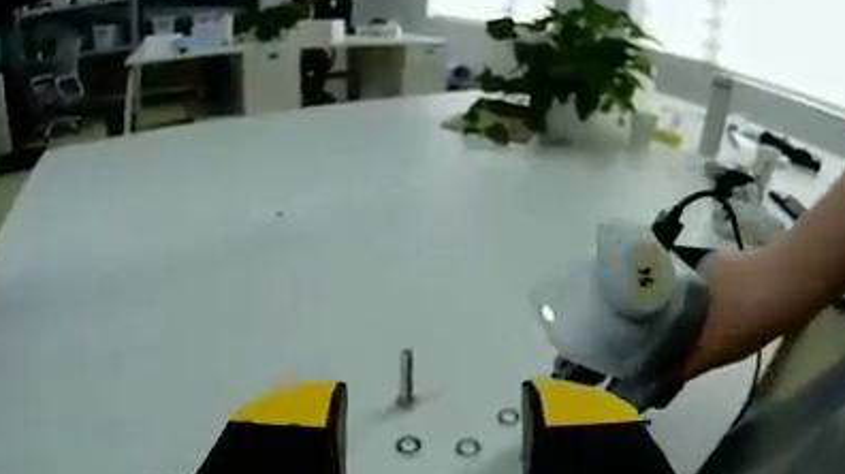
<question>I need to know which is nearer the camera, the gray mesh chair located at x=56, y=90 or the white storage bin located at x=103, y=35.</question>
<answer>The gray mesh chair.</answer>
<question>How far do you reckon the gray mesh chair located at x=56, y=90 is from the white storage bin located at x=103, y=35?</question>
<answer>103 centimeters.</answer>
